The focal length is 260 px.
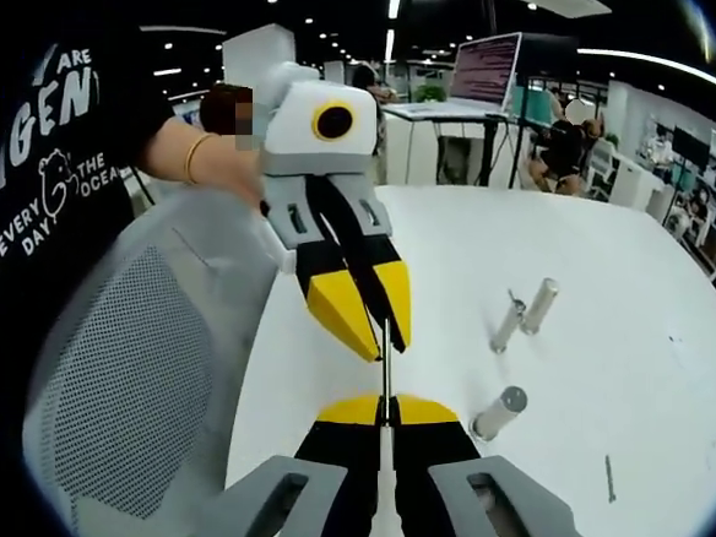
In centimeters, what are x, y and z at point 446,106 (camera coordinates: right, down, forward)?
(24.6, -47.2, 61.0)

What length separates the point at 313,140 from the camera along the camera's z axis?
0.146 m

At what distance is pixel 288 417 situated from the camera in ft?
0.611

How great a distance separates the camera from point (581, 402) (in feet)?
0.497

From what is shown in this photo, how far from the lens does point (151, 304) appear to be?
0.189 meters

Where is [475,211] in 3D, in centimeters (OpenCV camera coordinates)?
(21.6, -10.8, 44.1)

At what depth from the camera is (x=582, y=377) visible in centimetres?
17.1

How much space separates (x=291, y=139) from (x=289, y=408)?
0.204 m

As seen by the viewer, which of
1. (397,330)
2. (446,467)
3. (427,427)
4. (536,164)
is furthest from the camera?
(536,164)

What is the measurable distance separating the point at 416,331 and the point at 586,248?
1.248ft

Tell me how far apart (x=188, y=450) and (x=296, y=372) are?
154mm

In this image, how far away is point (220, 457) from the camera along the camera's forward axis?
0.197 meters

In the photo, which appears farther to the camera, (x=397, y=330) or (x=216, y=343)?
(x=216, y=343)

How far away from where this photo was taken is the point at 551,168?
161.2 cm

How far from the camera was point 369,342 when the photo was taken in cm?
11.5

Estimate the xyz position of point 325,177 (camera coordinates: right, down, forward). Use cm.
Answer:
(-2.3, -6.4, 17.3)

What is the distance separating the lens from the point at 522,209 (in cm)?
44.6

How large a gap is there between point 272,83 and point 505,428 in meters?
0.310

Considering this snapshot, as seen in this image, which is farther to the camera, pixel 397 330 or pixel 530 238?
pixel 530 238

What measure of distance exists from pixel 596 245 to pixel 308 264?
1.721 ft

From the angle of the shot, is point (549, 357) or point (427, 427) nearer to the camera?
point (427, 427)

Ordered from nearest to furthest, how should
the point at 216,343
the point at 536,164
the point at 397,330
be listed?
the point at 397,330
the point at 216,343
the point at 536,164

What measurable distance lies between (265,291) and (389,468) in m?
0.270
